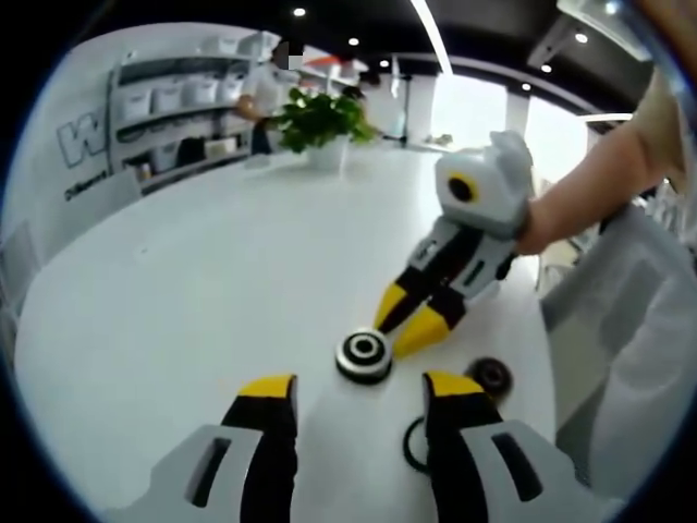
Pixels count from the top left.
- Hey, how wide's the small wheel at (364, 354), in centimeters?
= 4
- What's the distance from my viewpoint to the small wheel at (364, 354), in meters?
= 0.15
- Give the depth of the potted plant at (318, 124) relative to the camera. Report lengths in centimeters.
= 62
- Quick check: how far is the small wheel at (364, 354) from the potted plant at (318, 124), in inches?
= 28
